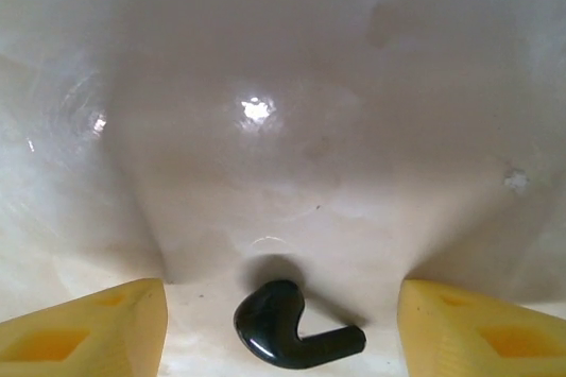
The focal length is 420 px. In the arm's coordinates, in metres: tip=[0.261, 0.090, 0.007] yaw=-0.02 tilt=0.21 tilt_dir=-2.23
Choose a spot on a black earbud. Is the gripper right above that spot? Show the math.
Black earbud: pixel (273, 323)
Spot straight below the gripper: (283, 299)
Error right in the image ≈ -0.001 m
Error up in the image ≈ 0.003 m
Image right, in the arm's axes = (cos(yaw), sin(yaw)) = (cos(-0.02), sin(-0.02)) = (1.000, -0.020)
Image up, in the arm's axes = (-sin(yaw), cos(yaw)) = (0.020, 1.000)
Move = error right * image right + error up * image up = -0.001 * (1.000, -0.020) + 0.003 * (0.020, 1.000) = (-0.001, 0.003) m
Goal = tip + move = (0.261, 0.090) + (-0.001, 0.003) = (0.260, 0.093) m
Distance to move = sqrt((-0.001)^2 + 0.003^2) = 0.003 m
Lined up (within 0.02 m)? 0.003 < 0.02, so yes
